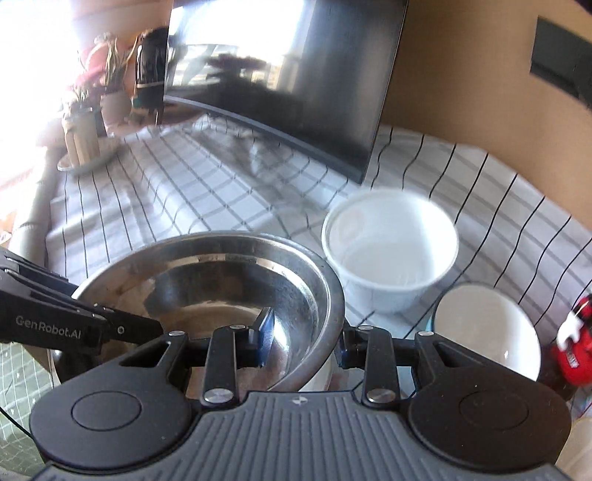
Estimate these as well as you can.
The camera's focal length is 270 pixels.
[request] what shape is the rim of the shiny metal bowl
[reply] round
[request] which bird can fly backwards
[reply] hummingbird
[request] Is the small white bowl at <488, 329> or is the taller white bowl at <389, 255> the farther one from the camera?
[reply] The taller white bowl
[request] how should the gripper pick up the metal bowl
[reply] Pinch it gently by the rim and keep it level as you lift.
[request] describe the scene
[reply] A black gripper is in front of a shiny metal bowl, with white bowls on a grid-patterned cloth and a big dark screen behind.
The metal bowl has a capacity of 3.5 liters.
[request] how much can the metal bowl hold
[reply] 3.5 liters
